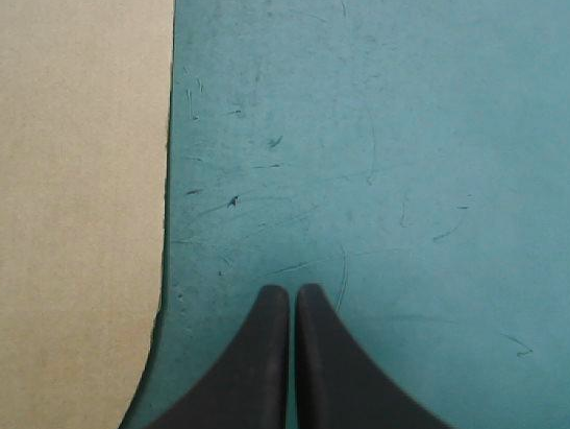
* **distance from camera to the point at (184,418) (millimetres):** 70
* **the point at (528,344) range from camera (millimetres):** 220
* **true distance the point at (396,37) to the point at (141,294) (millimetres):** 164
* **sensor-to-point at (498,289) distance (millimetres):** 223
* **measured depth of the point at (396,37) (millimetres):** 239
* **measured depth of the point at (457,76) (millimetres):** 237
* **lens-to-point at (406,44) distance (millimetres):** 239
